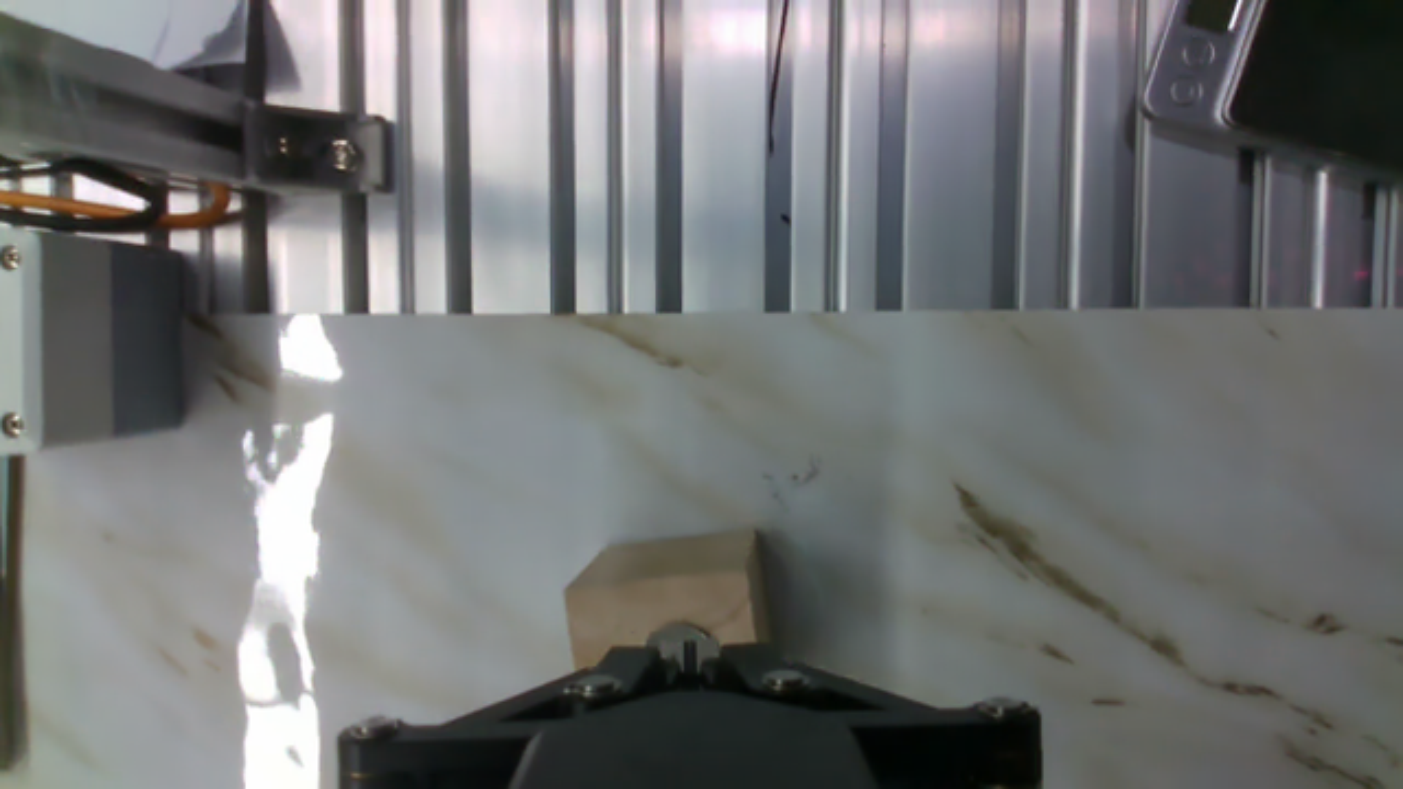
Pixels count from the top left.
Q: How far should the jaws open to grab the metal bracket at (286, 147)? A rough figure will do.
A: 27 millimetres
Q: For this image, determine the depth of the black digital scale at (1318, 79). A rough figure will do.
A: 323 millimetres
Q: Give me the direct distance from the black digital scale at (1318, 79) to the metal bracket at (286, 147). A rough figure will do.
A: 349 millimetres
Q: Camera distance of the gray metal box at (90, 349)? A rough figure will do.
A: 334 millimetres
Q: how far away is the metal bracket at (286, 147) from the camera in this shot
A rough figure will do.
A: 352 millimetres
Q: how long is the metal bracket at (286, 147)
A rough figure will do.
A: 47 millimetres
